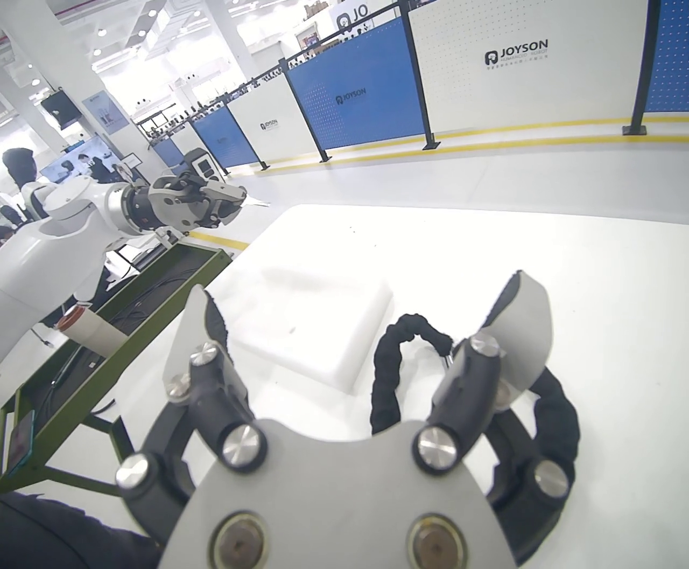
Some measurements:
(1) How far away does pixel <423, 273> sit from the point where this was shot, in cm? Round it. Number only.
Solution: 39
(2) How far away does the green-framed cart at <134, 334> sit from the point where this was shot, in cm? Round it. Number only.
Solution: 60
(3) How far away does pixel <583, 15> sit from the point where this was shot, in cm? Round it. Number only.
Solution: 131
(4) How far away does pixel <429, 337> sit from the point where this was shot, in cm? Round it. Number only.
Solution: 28
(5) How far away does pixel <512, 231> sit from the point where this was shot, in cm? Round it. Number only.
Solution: 38
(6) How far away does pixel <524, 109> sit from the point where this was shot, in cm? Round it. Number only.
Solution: 186
